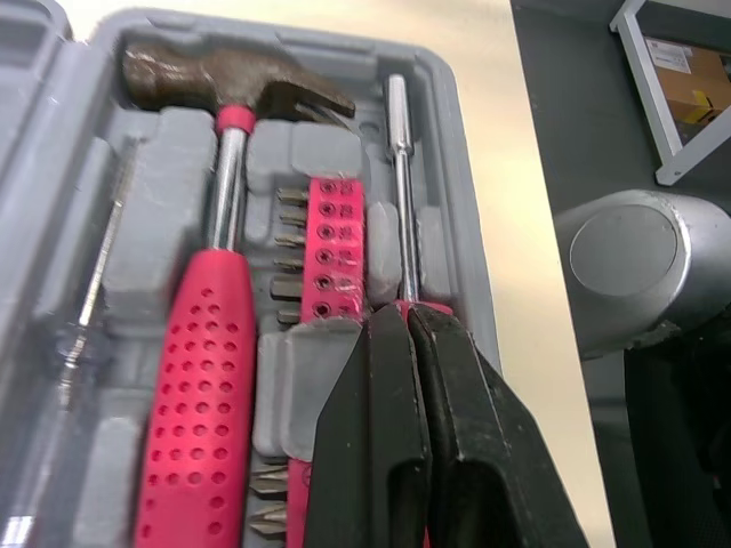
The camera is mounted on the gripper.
Estimate the camera's range to pixel (33, 465). Answer in millimeters. A rough figure will do. Number only. 89
how far away is the tool case at pixel (154, 184) from the camera in this shot
Answer in millimeters. A rough figure will do. Number only. 118
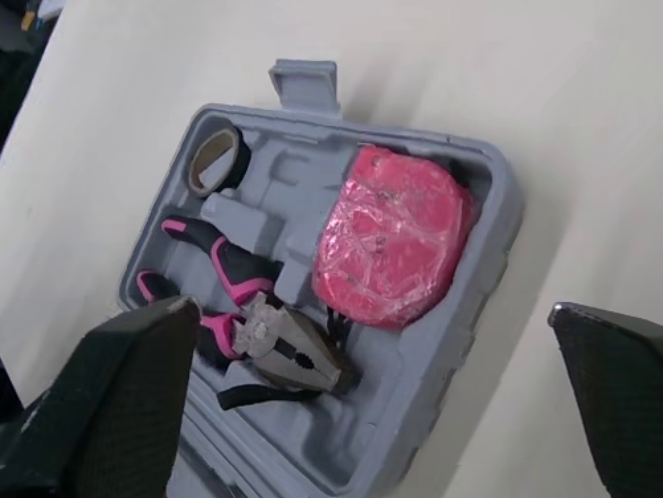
Estimate the camera's range to the open tool case at pixel (298, 141). Answer in millimeters. A rough figure will do. Number only. 222
how far away is pixel (207, 288) from the camera in this shot
Answer in millimeters. A rough figure will do. Number only. 248
